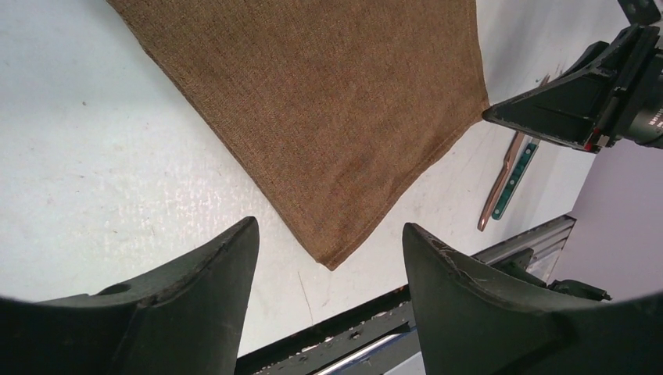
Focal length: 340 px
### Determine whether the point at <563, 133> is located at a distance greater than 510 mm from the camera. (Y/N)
N

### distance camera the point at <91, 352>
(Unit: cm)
About 5.2 cm

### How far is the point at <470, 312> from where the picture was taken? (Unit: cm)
About 7.6 cm

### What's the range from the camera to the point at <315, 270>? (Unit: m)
About 0.304 m

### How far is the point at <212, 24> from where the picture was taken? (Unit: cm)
About 16.9 cm

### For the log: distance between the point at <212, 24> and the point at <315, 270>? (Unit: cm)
About 21.2 cm

